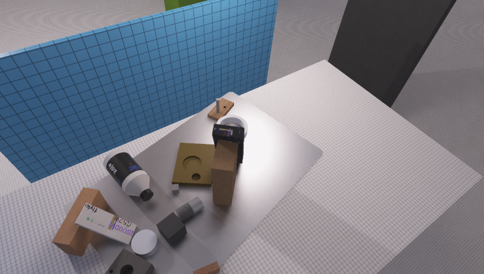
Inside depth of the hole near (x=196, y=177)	1.0cm
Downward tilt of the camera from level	50 deg
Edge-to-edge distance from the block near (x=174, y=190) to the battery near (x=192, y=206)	4.6cm
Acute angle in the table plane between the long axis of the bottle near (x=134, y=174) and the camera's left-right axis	45 deg
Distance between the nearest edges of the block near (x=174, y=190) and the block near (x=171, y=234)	7.3cm
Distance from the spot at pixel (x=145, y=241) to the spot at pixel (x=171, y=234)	6.5cm
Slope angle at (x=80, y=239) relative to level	90 deg
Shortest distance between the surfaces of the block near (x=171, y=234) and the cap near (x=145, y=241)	1.1cm
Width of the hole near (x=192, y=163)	5.2cm
